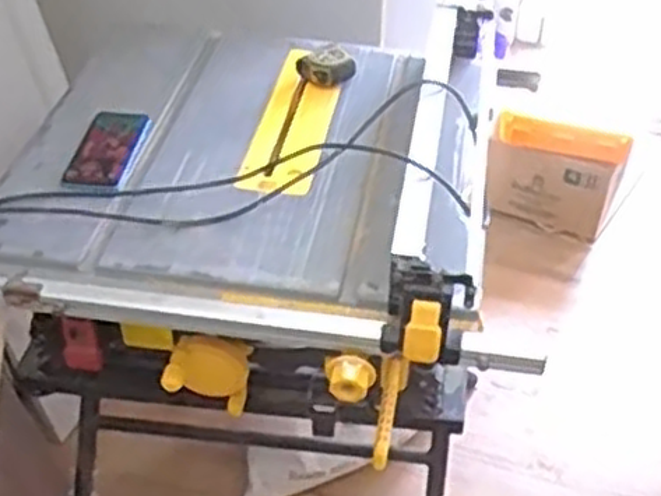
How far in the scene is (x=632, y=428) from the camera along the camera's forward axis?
186.4cm

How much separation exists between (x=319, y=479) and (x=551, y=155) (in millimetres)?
1003

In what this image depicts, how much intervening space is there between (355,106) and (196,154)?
237 mm

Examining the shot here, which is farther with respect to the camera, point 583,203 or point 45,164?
point 583,203

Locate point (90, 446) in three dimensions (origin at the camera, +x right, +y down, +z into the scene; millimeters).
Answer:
(-408, 338, 1537)

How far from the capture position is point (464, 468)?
1834 mm

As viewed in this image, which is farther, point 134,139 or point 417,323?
point 134,139

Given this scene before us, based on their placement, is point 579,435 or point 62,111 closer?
point 62,111

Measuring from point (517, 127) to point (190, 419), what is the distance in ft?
3.60

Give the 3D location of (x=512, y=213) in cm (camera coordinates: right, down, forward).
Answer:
(46.0, -8.8, 224.1)

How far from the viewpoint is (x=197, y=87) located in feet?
4.23

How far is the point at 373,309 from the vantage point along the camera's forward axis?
0.97m

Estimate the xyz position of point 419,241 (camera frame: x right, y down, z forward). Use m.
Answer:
(0.096, -0.007, 0.948)

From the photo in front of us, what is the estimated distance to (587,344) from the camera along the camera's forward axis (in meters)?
2.07

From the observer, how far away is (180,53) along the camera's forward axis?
132.4 centimetres

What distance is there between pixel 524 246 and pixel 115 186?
4.478 feet

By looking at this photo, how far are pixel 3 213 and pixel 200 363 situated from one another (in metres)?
0.30

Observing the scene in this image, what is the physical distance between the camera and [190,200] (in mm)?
1103

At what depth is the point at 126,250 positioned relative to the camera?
1.03 m

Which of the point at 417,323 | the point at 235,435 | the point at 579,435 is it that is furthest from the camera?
the point at 579,435

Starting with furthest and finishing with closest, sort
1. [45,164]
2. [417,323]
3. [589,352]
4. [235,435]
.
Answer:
[589,352]
[235,435]
[45,164]
[417,323]

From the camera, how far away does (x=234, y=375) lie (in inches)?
45.57

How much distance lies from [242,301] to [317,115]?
1.160 feet
